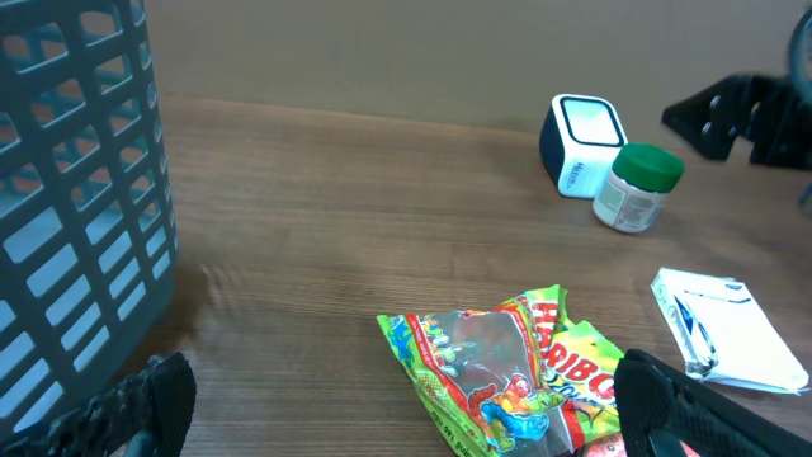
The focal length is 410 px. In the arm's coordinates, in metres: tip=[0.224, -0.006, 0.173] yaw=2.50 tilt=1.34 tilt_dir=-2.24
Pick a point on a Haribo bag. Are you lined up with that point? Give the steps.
Haribo bag: pixel (509, 368)
Where the gripper would land, going straight down: below the picture
Error right in the picture ≈ 0.084 m
Error up in the picture ≈ 0.096 m
Picture right, in the arm's axes = (cos(yaw), sin(yaw)) = (cos(2.50), sin(2.50)) = (-0.801, 0.598)
Picture up, in the arm's axes = (-sin(yaw), cos(yaw)) = (-0.598, -0.801)
Move = error right × picture right + error up × picture up = 0.084 × (-0.801, 0.598) + 0.096 × (-0.598, -0.801) = (-0.125, -0.027) m
Goal = tip + move = (0.224, -0.006) + (-0.125, -0.027) = (0.099, -0.033) m
Length of the move = √((-0.125)² + (-0.027)²) = 0.128 m
Lined up (within 0.02 m)? 0.128 ≥ 0.02, so no
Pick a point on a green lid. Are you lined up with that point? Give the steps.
Green lid: pixel (650, 165)
Where the gripper would land, going straight down: below the picture
Error right in the picture ≈ 0.265 m
Error up in the picture ≈ 0.317 m
Picture right, in the arm's axes = (cos(yaw), sin(yaw)) = (cos(2.50), sin(2.50)) = (-0.801, 0.598)
Picture up, in the arm's axes = (-sin(yaw), cos(yaw)) = (-0.598, -0.801)
Move = error right × picture right + error up × picture up = 0.265 × (-0.801, 0.598) + 0.317 × (-0.598, -0.801) = (-0.402, -0.095) m
Goal = tip + move = (0.224, -0.006) + (-0.402, -0.095) = (-0.178, -0.101) m
Length of the move = √((-0.402)² + (-0.095)²) = 0.413 m
Lined up (within 0.02 m)? 0.413 ≥ 0.02, so no
